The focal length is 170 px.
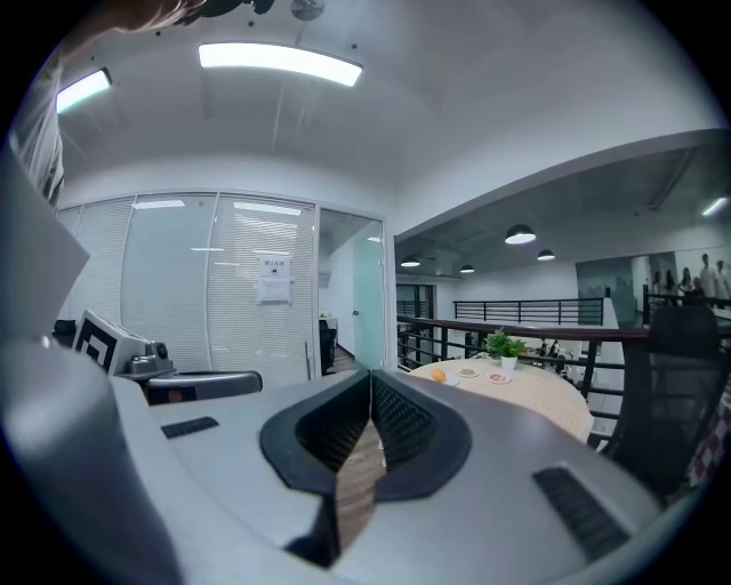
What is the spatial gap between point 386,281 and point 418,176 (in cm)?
148.9

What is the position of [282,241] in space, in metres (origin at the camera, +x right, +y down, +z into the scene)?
(-0.955, -0.498, 1.708)

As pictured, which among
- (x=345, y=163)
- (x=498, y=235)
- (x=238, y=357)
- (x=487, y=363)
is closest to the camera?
(x=487, y=363)

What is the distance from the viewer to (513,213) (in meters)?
3.64

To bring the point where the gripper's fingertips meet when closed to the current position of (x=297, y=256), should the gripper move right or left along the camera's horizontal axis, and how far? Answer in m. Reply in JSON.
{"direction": "left", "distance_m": 0.797}

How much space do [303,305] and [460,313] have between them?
7931 millimetres

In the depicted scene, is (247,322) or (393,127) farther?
(393,127)

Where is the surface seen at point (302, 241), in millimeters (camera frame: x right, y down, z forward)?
(-772, -515, 1814)

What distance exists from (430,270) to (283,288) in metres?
4.75

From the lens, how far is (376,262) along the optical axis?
8.060ft

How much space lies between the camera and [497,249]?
5655mm

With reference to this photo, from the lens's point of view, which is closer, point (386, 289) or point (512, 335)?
point (512, 335)

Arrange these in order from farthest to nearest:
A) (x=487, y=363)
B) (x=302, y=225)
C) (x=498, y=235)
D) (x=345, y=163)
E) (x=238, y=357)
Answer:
(x=498, y=235), (x=345, y=163), (x=302, y=225), (x=238, y=357), (x=487, y=363)

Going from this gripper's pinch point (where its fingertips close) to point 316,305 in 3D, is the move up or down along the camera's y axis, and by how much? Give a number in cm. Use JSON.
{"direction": "down", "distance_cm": 14.4}

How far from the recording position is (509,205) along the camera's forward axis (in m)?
3.37

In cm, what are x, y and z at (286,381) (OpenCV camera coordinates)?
(-90.9, 99.8, 160.2)

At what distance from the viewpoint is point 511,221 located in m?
4.03

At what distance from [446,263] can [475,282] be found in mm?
2904

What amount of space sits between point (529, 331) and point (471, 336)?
6.88 meters

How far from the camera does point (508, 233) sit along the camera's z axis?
233.3 cm

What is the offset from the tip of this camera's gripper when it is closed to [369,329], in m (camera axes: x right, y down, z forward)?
(-0.020, 0.591, 2.494)

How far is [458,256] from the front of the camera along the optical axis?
18.224 ft

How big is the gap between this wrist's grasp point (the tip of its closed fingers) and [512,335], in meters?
1.60

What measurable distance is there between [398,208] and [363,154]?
1.00 meters

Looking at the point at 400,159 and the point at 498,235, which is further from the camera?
the point at 498,235

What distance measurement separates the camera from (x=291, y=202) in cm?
176.8

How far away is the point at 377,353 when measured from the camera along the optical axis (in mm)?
2388
